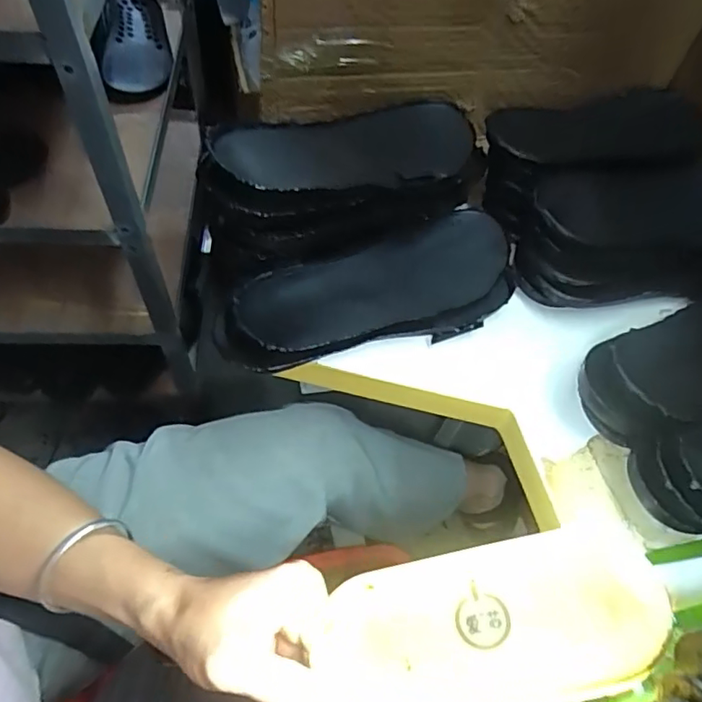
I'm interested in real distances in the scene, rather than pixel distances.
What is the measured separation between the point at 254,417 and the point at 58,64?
0.38 metres

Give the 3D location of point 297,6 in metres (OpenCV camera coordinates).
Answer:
(-0.053, -0.341, 0.546)

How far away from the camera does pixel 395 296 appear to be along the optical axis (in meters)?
0.50

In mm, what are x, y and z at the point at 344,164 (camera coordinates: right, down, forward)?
(-6, -163, 484)

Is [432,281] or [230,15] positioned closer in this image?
[432,281]

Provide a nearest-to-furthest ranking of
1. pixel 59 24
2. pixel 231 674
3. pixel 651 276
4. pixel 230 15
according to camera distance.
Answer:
pixel 231 674 → pixel 59 24 → pixel 651 276 → pixel 230 15

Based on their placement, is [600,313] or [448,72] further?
[448,72]

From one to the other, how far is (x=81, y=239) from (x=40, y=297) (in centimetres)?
25.4

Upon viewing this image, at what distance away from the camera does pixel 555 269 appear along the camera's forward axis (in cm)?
51.4

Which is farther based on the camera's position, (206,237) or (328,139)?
(206,237)

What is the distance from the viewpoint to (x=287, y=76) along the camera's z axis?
56.2 centimetres

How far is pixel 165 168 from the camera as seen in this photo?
1.11 m

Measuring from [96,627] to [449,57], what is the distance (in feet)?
2.12

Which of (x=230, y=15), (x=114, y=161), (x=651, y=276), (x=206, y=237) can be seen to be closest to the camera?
(x=651, y=276)

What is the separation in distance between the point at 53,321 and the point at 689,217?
89.5cm

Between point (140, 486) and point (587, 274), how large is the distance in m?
0.46

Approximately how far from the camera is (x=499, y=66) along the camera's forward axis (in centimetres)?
60.2

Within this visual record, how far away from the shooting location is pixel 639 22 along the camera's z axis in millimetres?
587

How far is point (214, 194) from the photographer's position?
0.43 metres

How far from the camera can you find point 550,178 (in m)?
0.53

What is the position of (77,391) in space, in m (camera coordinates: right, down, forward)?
(-0.503, 0.074, 1.018)

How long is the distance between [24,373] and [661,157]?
1.03 metres

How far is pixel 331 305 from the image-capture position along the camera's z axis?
0.48 m
